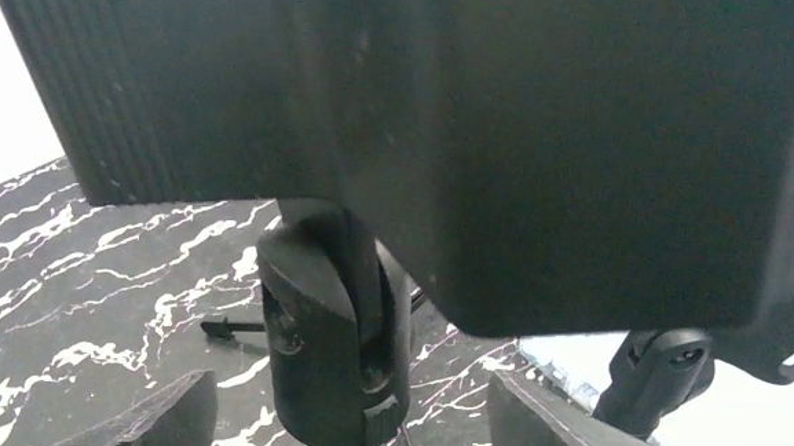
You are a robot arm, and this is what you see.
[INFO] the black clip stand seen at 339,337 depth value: 8 centimetres.
